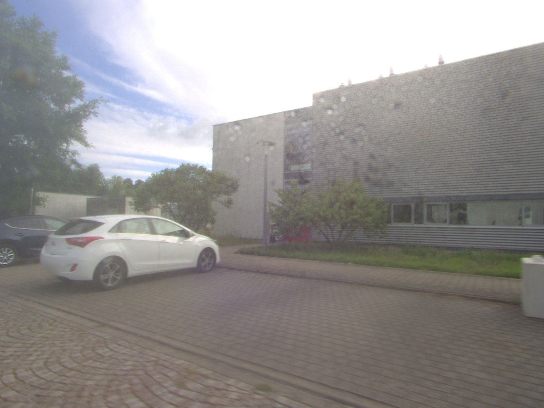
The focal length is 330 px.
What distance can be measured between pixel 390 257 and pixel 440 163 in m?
6.47

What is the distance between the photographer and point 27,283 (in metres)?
7.15

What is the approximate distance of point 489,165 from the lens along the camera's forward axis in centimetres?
1465

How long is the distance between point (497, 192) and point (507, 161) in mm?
1338

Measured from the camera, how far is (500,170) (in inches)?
568

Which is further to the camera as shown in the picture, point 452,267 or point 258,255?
point 258,255

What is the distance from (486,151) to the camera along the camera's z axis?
14769 mm

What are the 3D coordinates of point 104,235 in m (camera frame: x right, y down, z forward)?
(-3.34, 0.60, 6.68)

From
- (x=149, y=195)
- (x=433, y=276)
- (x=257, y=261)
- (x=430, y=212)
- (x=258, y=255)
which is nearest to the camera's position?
(x=433, y=276)

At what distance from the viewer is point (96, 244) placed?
647cm

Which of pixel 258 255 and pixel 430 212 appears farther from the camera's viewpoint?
pixel 430 212

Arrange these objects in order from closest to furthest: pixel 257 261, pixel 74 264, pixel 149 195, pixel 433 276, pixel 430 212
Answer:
pixel 74 264 → pixel 433 276 → pixel 257 261 → pixel 149 195 → pixel 430 212

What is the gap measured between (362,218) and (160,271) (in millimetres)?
7740

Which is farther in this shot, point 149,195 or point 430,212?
point 430,212

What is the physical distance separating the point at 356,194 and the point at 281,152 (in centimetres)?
831

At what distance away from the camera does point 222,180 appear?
15.8m

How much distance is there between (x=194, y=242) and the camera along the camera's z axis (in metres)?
8.52

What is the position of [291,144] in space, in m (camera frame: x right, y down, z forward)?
(1.25, -3.69, 21.62)

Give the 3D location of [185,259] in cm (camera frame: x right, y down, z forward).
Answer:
(-213, 131, 823)

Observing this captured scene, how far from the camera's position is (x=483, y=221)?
16.6m

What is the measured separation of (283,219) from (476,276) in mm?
6649

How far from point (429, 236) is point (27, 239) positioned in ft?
52.2

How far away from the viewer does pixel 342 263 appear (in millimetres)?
10544
